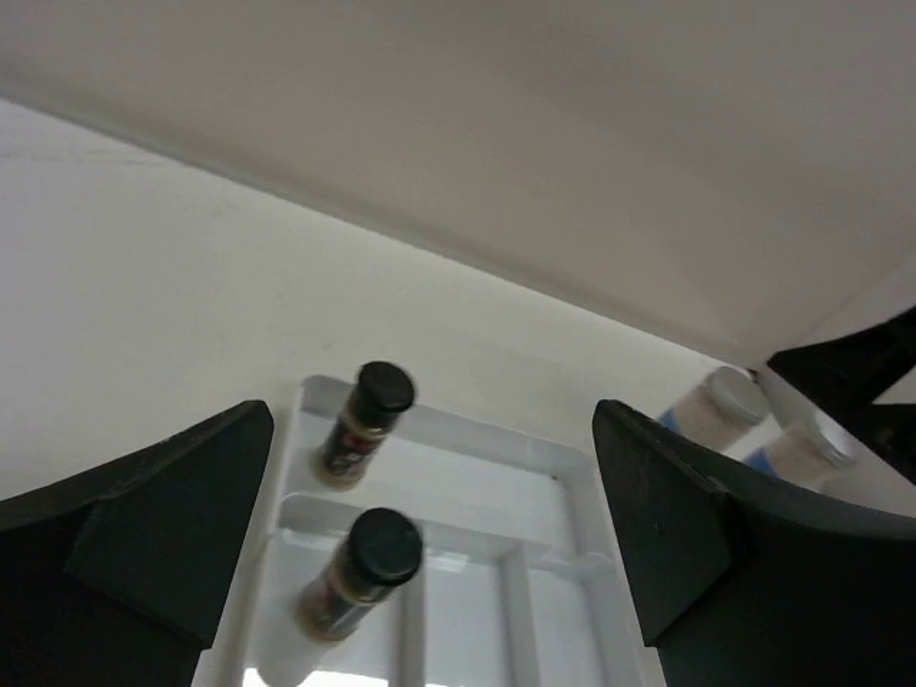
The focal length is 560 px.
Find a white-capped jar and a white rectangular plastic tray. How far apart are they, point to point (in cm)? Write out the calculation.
White-capped jar: at (726, 407), depth ≈ 47.2 cm
White rectangular plastic tray: at (517, 601), depth ≈ 40.8 cm
Difference in the image plane ≈ 23.0 cm
Depth difference = 47.2 − 40.8 = 6.4 cm
Distance = √(difference in the image plane² + depth difference²) = √(23.0² + 6.4²) = 23.9 cm
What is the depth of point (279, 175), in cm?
63.8
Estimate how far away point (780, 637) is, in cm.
6.8
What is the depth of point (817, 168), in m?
0.66
